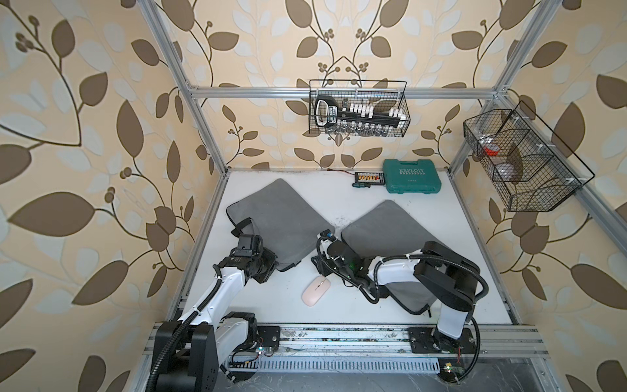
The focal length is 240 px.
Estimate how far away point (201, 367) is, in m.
0.405
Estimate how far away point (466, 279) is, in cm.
48.4
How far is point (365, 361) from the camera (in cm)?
72.2
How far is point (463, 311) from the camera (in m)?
0.481
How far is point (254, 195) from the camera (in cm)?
112.1
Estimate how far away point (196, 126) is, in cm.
103.8
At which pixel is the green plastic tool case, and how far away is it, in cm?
(421, 176), 114.3 cm
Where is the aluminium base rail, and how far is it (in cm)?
(311, 342), 76.3 cm
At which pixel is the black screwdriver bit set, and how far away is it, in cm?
(362, 179), 117.4 cm
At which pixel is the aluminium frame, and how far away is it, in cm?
(618, 233), 53.5 cm
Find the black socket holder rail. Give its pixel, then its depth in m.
(327, 114), 0.868 m
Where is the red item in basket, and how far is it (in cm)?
(491, 149), 82.1 cm
